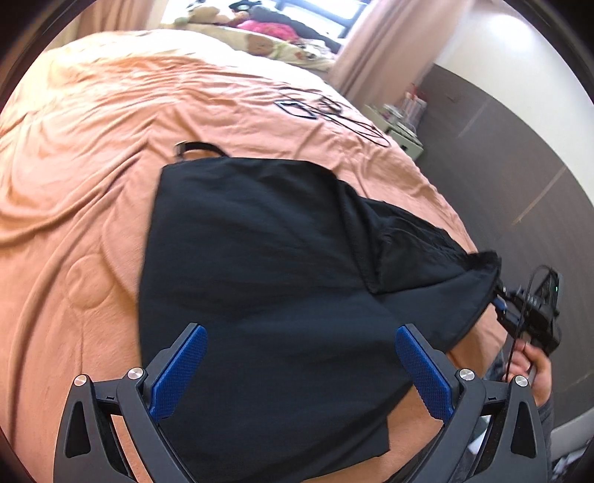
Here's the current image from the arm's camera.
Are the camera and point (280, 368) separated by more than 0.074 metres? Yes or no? Yes.
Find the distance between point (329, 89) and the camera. 0.978 metres.
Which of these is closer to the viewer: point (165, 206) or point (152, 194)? Point (165, 206).
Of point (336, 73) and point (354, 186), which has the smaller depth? Point (354, 186).
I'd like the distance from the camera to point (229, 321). 0.148 metres.
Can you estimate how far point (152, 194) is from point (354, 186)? 0.335 metres.
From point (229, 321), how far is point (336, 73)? 1.676 metres.
